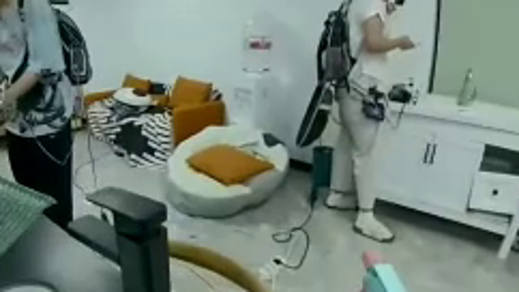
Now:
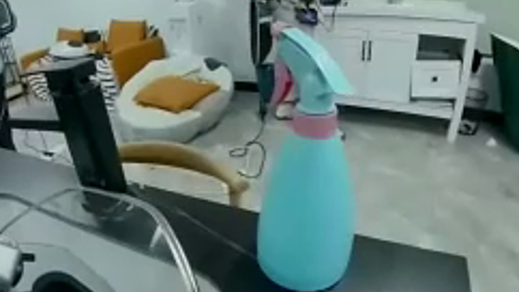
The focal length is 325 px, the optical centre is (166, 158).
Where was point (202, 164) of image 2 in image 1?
[245, 277]
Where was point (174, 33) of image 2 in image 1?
[238, 102]
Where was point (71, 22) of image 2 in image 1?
[140, 71]
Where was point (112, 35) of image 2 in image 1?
[177, 91]
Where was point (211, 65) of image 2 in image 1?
[268, 141]
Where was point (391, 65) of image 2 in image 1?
[452, 172]
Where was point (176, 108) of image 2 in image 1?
[227, 180]
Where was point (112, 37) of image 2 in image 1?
[176, 94]
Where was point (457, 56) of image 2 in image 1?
out of view
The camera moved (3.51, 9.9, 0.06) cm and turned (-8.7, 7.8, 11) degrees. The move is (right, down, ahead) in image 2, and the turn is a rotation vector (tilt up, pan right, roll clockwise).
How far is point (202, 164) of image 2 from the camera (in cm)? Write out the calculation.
Same point in image 1: (245, 277)
Lens distortion: too large to triangulate
Depth by eye ≈ 60.6 cm
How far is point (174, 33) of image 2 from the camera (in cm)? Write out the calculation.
Same point in image 1: (238, 102)
Lens distortion: small
Without the rotation = (238, 102) rotated by (8.7, -7.8, -11) degrees = (178, 42)
Disparity in y = 42 - 33 = 9 px, too small to triangulate
Depth by eye ≈ 257.8 cm
